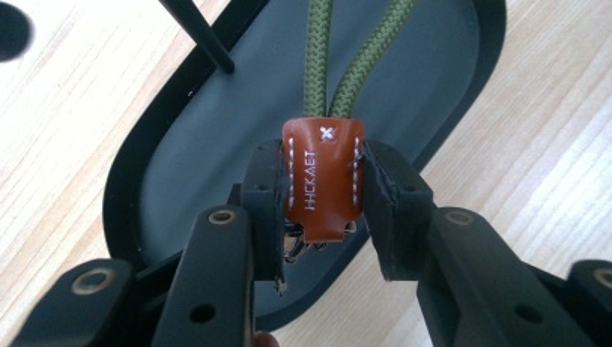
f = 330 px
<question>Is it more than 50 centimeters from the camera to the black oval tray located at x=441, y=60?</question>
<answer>Nope</answer>
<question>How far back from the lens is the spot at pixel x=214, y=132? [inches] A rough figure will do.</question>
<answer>9 inches</answer>
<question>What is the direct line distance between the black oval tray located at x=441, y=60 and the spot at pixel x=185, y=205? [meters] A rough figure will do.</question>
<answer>0.20 meters</answer>
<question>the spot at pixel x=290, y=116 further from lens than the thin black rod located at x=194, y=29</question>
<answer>Yep</answer>
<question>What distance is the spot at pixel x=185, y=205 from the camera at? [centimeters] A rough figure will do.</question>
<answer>23 centimeters</answer>
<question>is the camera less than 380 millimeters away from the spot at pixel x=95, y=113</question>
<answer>Yep</answer>
